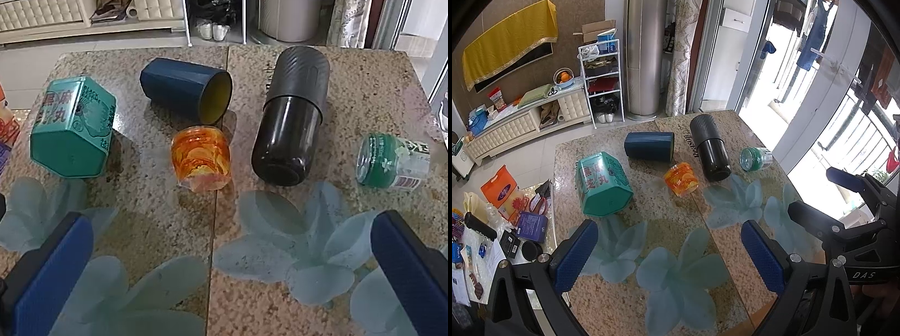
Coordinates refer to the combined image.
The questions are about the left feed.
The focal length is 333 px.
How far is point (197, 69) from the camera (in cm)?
42.5
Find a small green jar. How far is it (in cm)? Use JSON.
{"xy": [392, 159], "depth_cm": 33.6}
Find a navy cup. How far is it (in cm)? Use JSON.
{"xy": [185, 87], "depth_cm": 41.3}
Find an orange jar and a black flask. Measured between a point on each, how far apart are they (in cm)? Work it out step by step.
Orange jar: at (201, 156), depth ≈ 35.0 cm
Black flask: at (289, 118), depth ≈ 36.9 cm
Difference in the image plane ≈ 10.5 cm
Depth difference = 36.9 - 35.0 = 1.9 cm
Total distance = sqrt(difference in the image plane^2 + depth difference^2) = sqrt(10.5^2 + 1.9^2) = 10.7 cm
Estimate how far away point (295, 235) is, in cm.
34.9
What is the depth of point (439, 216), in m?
0.347
